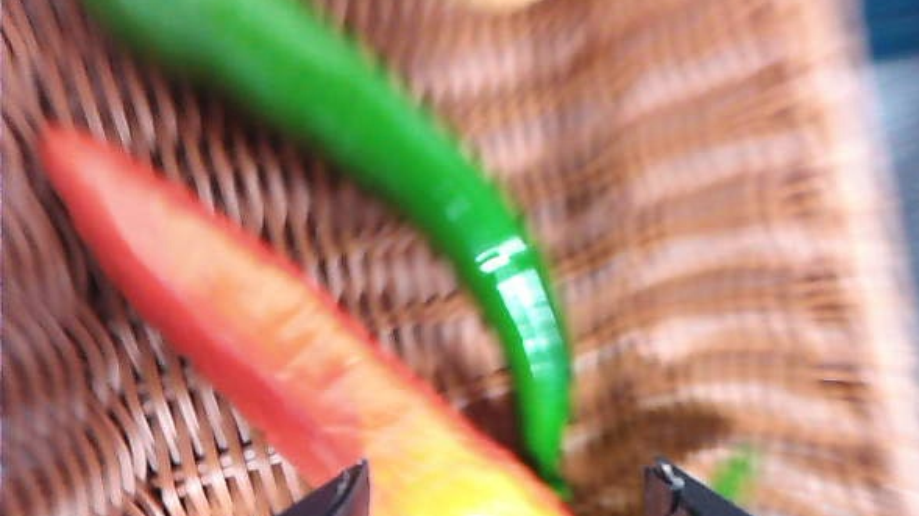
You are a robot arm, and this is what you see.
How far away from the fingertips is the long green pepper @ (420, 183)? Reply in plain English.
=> About 6.8 cm straight-line.
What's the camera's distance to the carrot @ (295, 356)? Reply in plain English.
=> Maybe 14.5 cm.
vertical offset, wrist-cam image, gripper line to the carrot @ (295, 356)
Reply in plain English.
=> Jog 1.8 cm up.
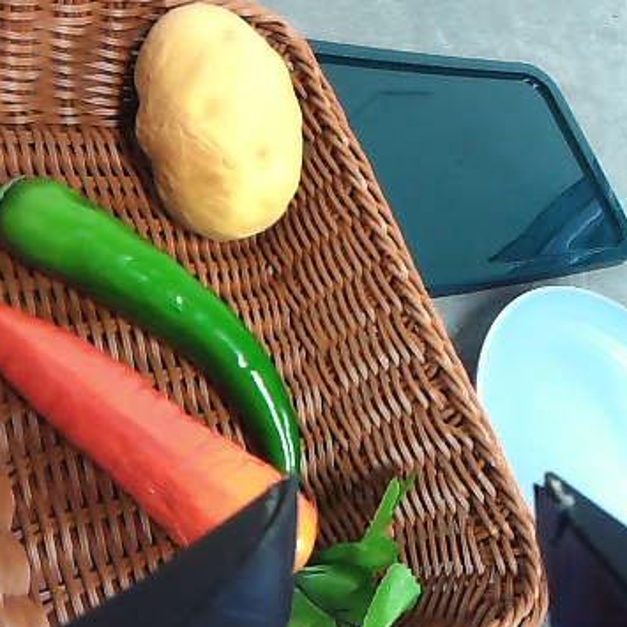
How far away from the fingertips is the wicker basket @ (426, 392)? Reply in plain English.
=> About 19.3 cm straight-line.
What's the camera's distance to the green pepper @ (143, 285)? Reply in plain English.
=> Maybe 28.9 cm.
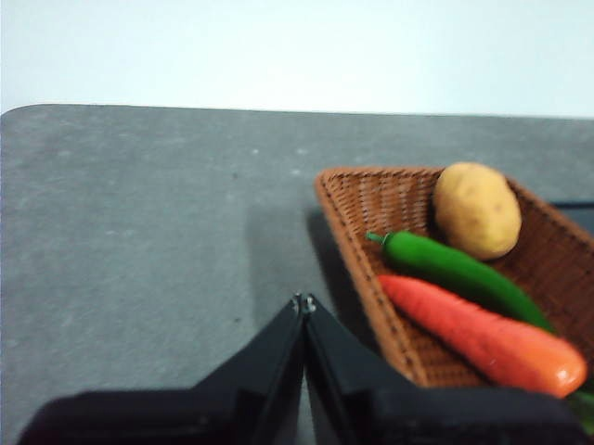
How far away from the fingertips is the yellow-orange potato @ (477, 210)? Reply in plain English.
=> About 25.6 cm straight-line.
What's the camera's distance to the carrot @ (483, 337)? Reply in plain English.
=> Maybe 24.9 cm.
